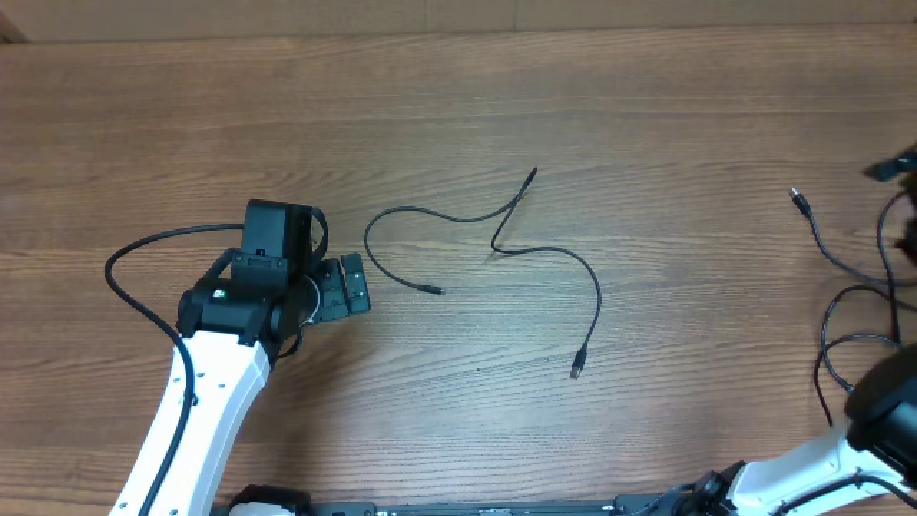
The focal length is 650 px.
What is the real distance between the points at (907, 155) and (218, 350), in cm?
72.6
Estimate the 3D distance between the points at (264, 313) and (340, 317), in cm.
18.8
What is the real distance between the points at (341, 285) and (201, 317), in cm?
20.4
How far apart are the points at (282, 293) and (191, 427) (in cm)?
13.5
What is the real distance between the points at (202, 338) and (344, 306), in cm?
21.3
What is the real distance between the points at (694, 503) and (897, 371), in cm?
31.0
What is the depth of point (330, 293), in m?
0.701
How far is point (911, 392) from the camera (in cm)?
46.1
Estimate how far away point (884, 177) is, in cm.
71.7
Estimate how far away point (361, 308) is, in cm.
72.0
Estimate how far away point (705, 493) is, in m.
0.705
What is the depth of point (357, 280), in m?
0.720
